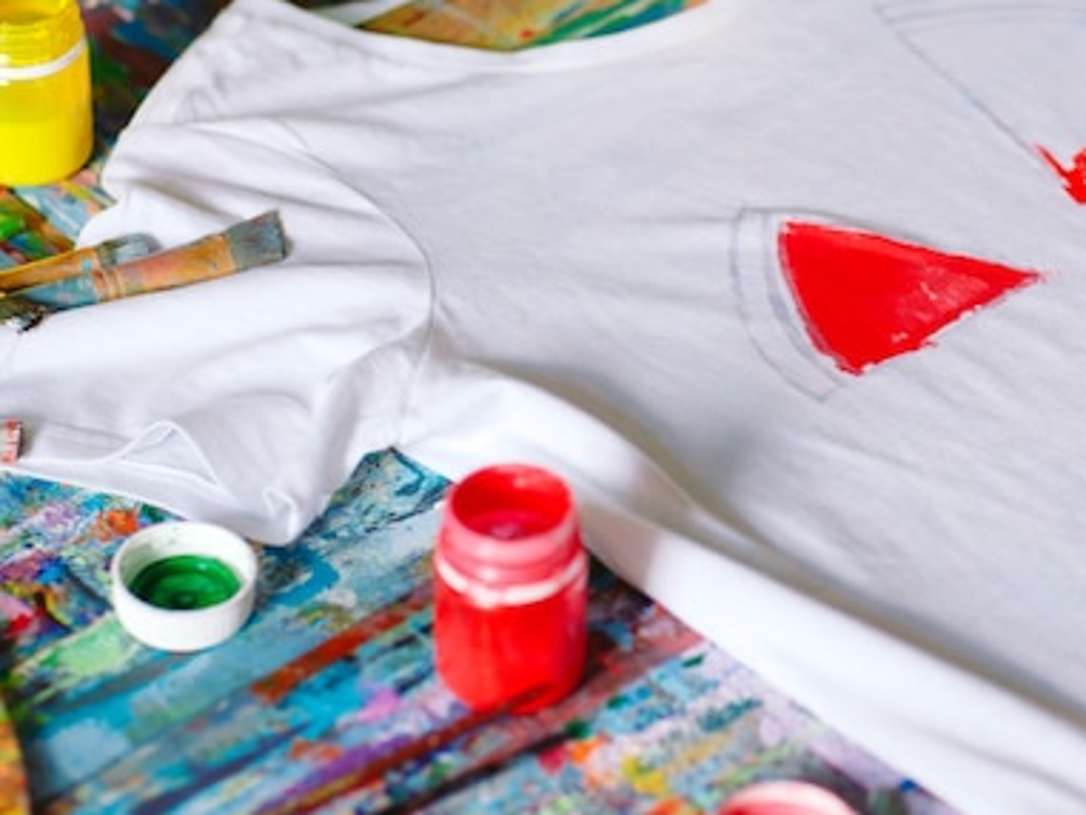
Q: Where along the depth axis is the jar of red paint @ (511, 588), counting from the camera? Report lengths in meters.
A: 0.861 m
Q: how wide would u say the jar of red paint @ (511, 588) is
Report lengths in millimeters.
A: 36 mm
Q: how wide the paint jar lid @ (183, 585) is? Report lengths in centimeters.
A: 3.7 cm
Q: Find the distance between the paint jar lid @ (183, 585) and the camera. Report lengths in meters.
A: 0.909 m
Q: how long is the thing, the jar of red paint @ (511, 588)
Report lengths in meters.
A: 0.059 m
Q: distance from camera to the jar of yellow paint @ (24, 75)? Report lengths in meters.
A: 0.991 m
